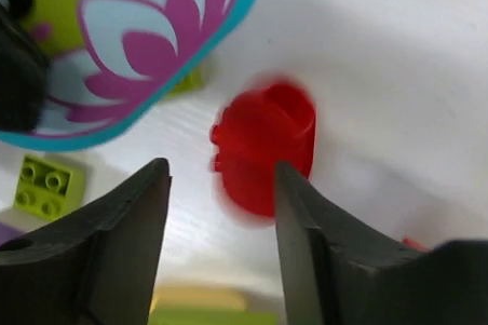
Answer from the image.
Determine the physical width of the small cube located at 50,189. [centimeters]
3.6 centimeters

